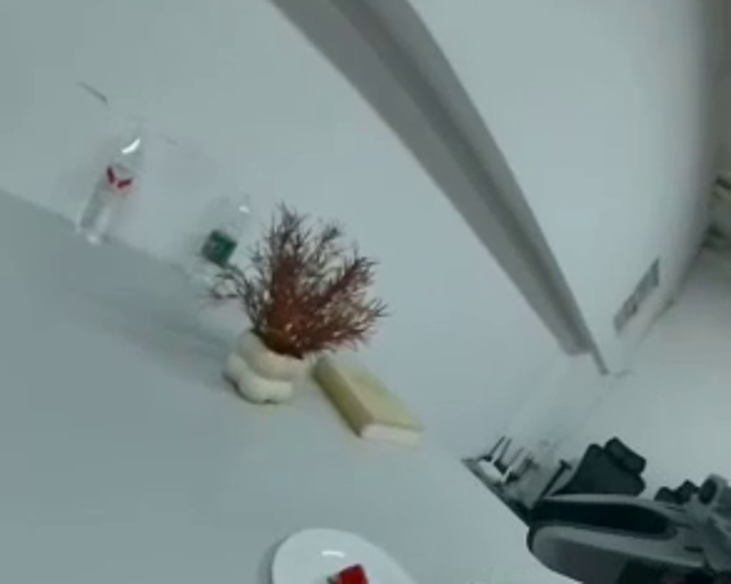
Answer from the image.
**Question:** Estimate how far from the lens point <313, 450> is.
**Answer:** 0.51 m

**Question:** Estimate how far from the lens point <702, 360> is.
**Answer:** 2.18 m

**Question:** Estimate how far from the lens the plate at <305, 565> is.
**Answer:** 0.29 m

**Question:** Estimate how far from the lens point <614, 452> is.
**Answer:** 2.08 m

